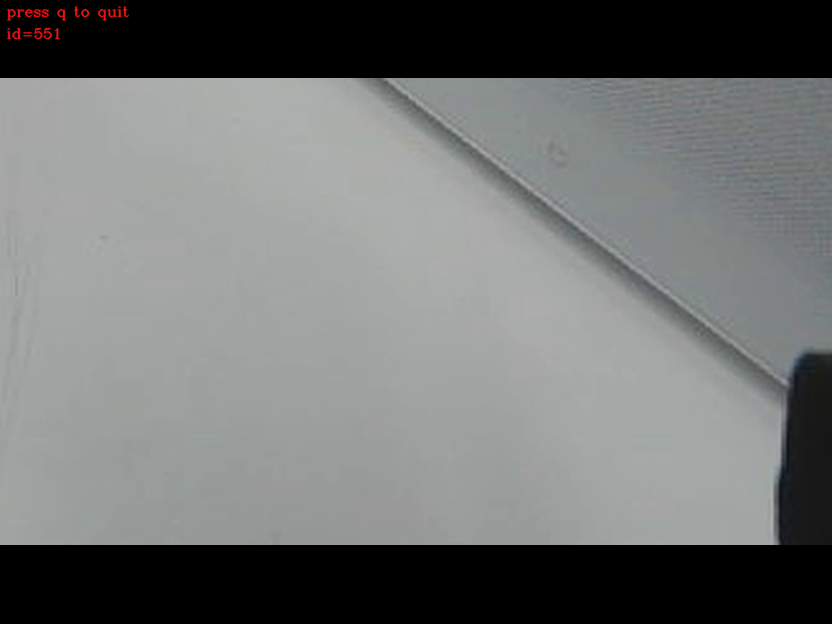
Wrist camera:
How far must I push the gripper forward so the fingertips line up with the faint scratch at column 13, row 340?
268 millimeters
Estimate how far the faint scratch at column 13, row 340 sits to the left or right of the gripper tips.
left: 92 millimeters
